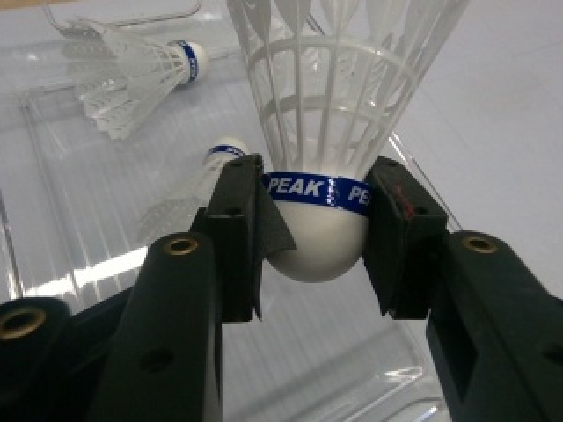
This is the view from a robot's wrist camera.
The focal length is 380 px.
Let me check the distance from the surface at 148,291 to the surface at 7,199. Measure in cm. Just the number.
19.1
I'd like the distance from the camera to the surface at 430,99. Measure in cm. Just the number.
30.1
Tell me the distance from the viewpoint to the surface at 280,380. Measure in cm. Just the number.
19.1
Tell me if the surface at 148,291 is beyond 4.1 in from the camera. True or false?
false
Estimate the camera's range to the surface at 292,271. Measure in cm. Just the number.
10.1
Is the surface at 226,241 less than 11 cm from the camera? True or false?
true
